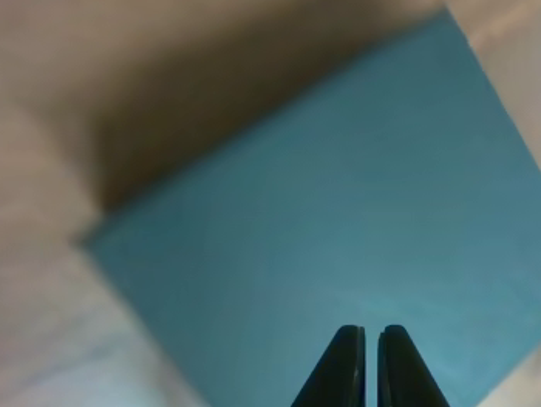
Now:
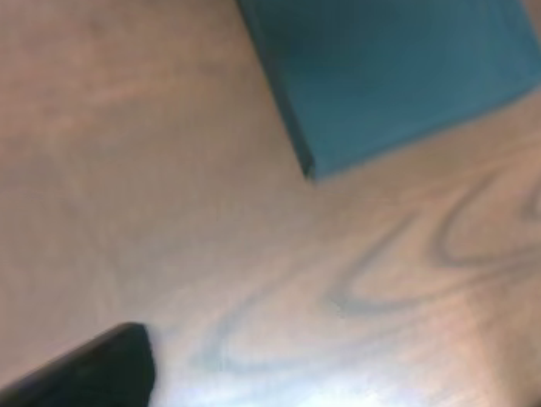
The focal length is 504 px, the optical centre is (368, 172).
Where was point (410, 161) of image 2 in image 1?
hidden
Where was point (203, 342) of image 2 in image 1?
out of view
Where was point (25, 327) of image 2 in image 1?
out of view
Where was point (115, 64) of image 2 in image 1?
out of view
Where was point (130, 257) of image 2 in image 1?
out of view
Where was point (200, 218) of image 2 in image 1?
out of view
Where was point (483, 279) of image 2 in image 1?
out of view
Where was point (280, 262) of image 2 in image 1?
out of view
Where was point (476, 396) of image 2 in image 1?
out of view
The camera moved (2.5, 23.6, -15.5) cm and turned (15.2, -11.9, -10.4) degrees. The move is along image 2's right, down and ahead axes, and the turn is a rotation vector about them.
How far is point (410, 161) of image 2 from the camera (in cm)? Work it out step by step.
Same point in image 1: hidden, so can't triangulate
Depth ≈ 44.8 cm
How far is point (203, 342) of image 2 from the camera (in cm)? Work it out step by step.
Same point in image 1: out of view, so can't triangulate
Depth ≈ 39.7 cm
